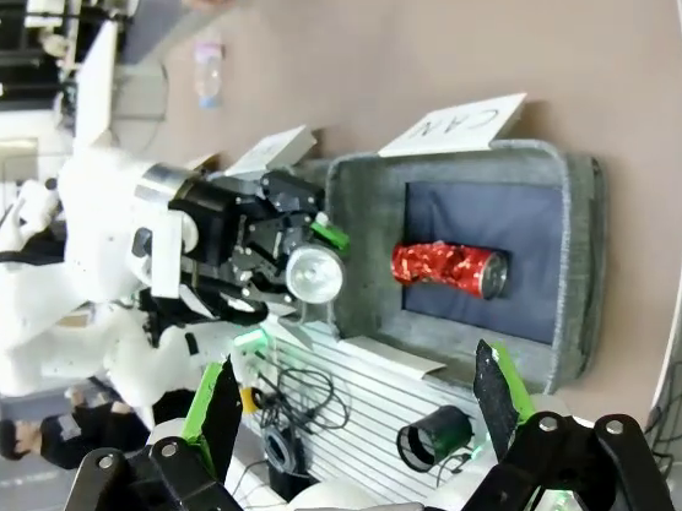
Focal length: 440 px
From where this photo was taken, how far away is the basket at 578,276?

13.0 inches.

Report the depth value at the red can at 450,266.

18.1 inches.

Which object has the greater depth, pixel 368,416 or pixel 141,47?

Pixel 141,47.

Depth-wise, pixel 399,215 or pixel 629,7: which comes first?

Pixel 629,7.

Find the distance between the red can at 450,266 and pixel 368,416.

20.4 inches.

